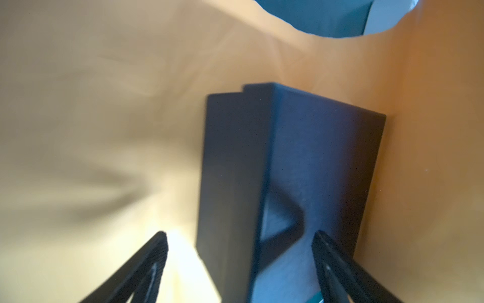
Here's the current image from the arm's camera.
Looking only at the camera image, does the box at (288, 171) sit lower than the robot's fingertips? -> no
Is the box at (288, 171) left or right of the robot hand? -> right
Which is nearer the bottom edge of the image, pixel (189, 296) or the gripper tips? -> pixel (189, 296)
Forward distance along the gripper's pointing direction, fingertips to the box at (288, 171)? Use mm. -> 7 mm
